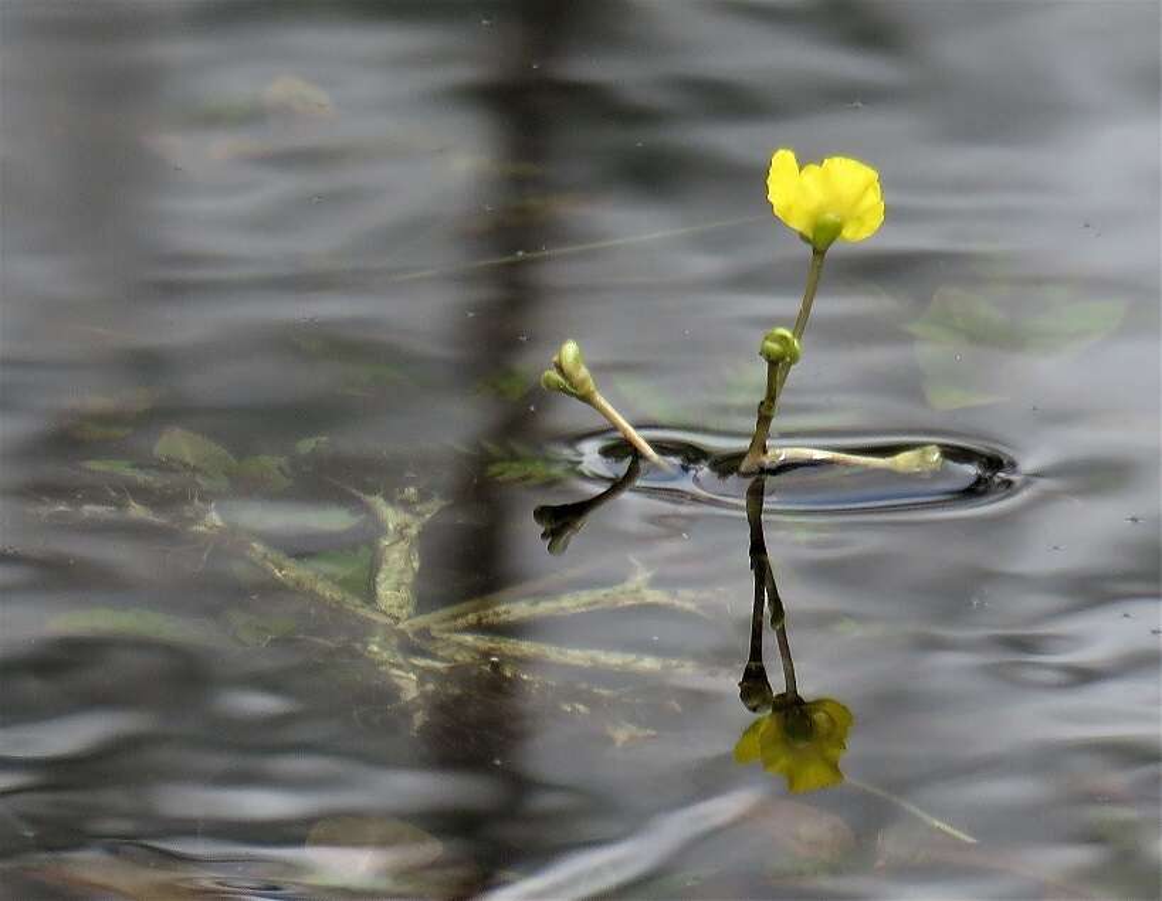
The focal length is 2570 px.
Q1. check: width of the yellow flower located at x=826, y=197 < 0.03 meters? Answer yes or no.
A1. Yes

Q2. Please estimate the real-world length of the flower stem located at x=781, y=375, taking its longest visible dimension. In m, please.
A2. 0.030 meters

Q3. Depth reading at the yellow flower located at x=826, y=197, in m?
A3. 0.320 meters

